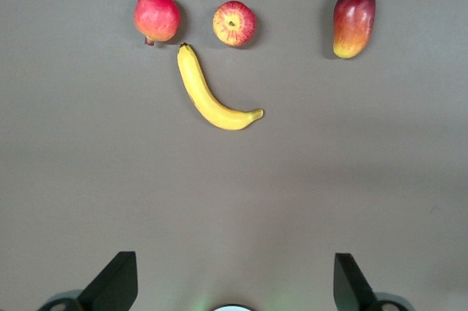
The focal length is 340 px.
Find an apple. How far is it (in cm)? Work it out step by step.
Location: (233, 19)
Opposite edges: (234, 1), (234, 46)
Span in the image = 46 - 1 = 45 px
Actual span: about 7.0 cm
Depth = focal length * actual span / span in the image = 340 * 7.0 / 45 = 52.9 cm
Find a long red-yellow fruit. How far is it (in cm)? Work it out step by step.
Location: (355, 4)
Opposite edges: (334, 19), (373, 20)
Span in the image = sqrt((373 - 334)^2 + (20 - 19)^2) = 39 px
Actual span: about 6.4 cm
Depth = focal length * actual span / span in the image = 340 * 6.4 / 39 = 55.8 cm
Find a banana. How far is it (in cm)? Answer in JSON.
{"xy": [225, 118], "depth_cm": 61.3}
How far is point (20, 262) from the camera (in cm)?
73.5
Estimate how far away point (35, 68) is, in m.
0.635
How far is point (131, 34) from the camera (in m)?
0.615
